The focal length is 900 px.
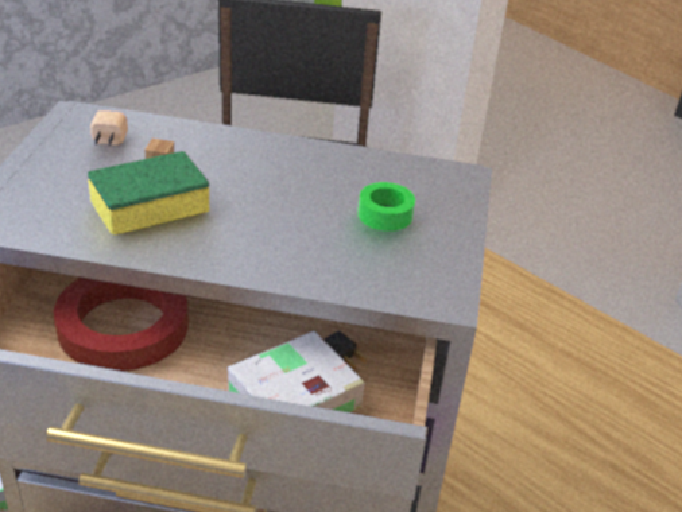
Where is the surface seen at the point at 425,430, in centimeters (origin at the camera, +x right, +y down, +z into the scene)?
(6.1, 12.6, 64.7)

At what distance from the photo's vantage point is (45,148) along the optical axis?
2.860ft

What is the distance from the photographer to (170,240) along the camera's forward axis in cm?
77.1

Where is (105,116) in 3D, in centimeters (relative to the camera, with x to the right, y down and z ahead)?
(-22.7, -13.4, 87.8)

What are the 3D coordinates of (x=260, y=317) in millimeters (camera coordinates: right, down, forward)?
(-74, 57, 835)

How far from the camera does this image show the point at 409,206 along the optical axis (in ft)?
2.636

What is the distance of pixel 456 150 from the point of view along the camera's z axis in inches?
109.65

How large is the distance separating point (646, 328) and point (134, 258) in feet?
7.442

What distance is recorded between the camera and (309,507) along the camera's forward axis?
0.765 metres

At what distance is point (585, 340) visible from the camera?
4.695ft

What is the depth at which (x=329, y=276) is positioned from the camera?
74.7 centimetres

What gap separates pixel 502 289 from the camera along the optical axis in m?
1.520

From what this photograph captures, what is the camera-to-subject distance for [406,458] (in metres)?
0.657
